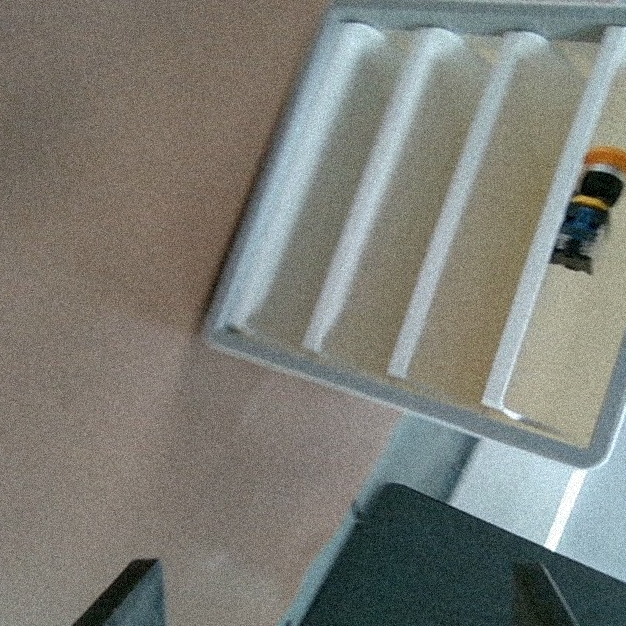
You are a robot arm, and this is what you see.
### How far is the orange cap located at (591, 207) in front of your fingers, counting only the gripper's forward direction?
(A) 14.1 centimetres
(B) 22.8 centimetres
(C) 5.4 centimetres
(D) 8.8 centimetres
(B) 22.8 centimetres

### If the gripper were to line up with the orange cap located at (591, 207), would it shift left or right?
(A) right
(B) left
(A) right

